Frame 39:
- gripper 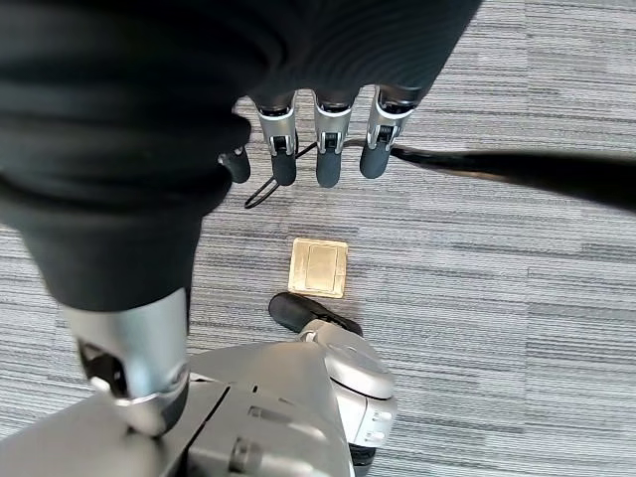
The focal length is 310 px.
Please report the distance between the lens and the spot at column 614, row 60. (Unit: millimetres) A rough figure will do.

595 mm.

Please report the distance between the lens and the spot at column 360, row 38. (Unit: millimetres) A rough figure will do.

64 mm.

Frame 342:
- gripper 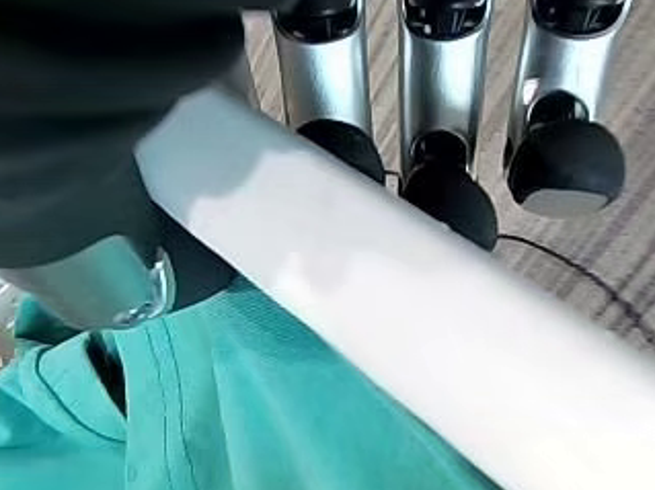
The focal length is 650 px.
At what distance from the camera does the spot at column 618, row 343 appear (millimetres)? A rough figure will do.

64 mm.

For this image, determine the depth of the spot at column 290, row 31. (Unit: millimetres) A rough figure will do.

105 mm.

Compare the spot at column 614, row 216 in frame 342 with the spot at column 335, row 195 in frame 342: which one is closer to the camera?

The spot at column 335, row 195 in frame 342.

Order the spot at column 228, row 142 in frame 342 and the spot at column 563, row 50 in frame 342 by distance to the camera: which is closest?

The spot at column 228, row 142 in frame 342.

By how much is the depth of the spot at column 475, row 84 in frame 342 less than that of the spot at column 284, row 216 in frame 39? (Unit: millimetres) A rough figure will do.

484 mm.

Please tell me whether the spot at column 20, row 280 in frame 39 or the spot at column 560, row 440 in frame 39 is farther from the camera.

The spot at column 20, row 280 in frame 39.

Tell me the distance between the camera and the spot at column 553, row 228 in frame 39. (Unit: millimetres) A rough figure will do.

579 mm.

